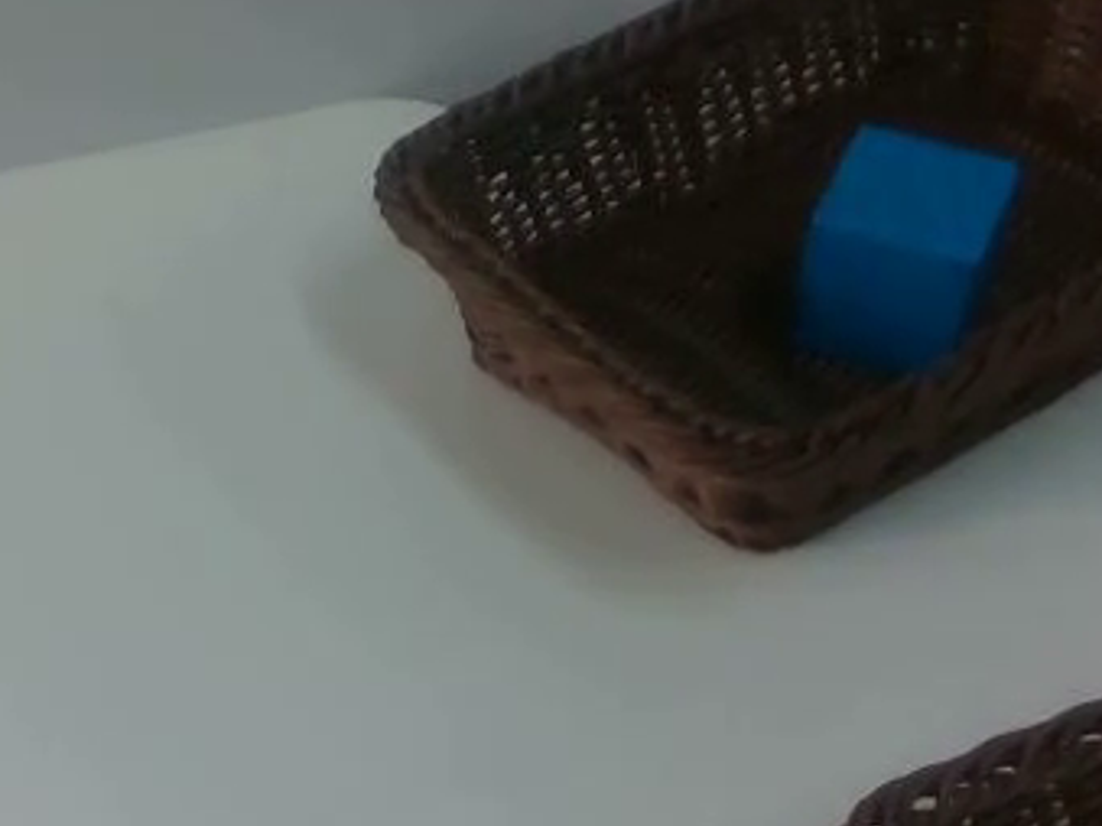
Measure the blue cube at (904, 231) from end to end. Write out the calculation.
Actual span ≈ 7.2 cm
Endpoints: (859, 369), (936, 138)
Span in the image = √((936 − 859)² + (369 − 138)²) = 243 px
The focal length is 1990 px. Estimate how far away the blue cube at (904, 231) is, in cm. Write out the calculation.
Depth = focal length × actual span / span in the image = 1990 × 7.2 / 243 = 59.0 cm
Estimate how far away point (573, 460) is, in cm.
63.1
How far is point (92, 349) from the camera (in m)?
0.690
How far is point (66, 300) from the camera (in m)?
0.709
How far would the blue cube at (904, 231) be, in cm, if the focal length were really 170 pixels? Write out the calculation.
Depth = focal length × actual span / span in the image = 170 × 7.2 / 243 = 5.0 cm
